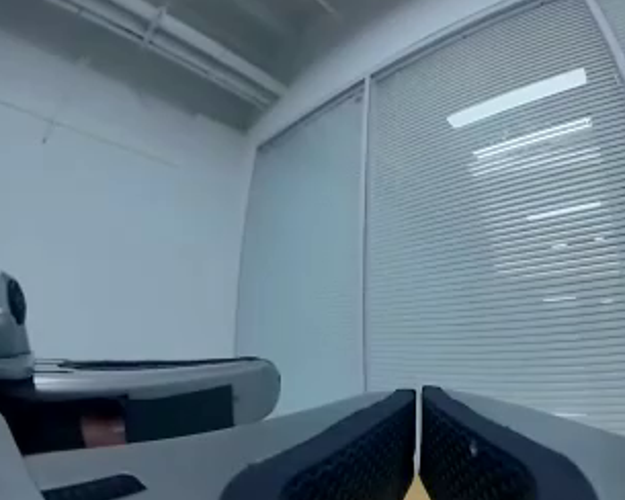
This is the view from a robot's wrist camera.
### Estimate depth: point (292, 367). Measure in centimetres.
approx. 145.0 centimetres

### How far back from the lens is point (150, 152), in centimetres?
approx. 198.6 centimetres

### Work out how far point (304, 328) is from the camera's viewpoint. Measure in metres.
approx. 1.421 metres

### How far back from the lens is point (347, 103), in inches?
approx. 59.4 inches

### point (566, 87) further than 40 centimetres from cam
yes

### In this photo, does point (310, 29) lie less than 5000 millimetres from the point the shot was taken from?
yes

